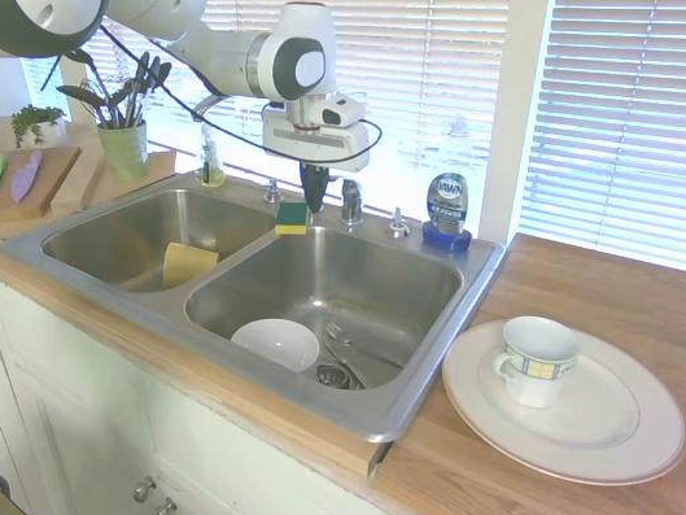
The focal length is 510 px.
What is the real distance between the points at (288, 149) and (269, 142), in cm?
4.3
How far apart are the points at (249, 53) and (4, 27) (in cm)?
38.8
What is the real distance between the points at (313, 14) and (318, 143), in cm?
19.7
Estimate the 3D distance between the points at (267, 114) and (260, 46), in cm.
20.6
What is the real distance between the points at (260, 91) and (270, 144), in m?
0.191
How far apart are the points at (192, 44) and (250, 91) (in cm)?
9.9
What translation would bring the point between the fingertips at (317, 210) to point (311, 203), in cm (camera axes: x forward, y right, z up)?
-1.6, -1.0, 1.3
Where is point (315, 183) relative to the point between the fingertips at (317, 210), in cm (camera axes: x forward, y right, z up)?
-4.1, -0.4, 4.6
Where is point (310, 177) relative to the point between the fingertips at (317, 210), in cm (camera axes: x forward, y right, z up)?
-4.0, -1.3, 5.7
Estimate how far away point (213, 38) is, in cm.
72.1
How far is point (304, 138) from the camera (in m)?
0.843
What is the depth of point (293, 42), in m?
0.681
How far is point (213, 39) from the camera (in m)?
0.721
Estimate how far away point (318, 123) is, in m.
0.788
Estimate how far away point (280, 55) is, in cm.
67.1
